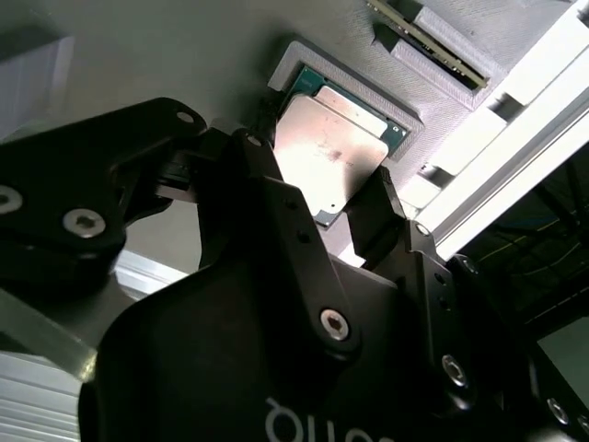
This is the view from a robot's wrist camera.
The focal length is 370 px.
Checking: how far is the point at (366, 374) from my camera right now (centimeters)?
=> Approx. 7.2 centimeters
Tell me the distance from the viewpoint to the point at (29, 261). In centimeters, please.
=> Approx. 5.8 centimeters
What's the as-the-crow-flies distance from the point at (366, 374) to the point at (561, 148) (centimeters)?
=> Approx. 15.2 centimeters
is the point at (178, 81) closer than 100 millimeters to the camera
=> No
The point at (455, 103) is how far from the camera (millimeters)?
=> Approx. 142 millimeters
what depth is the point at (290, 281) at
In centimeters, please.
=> Approx. 7.2 centimeters
